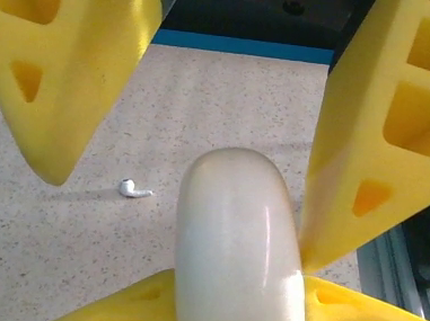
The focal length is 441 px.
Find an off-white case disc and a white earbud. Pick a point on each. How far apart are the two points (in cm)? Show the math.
Off-white case disc: at (239, 264), depth ≈ 6.1 cm
White earbud: at (133, 191), depth ≈ 43.8 cm
Difference across the image ≈ 10.9 cm
Depth difference = 43.8 - 6.1 = 37.7 cm
Straight-line distance = √(difference across the image² + depth difference²) = √(10.9² + 37.7²) = 39.2 cm
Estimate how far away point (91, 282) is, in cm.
36.8
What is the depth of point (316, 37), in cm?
69.4
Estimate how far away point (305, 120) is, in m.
0.55
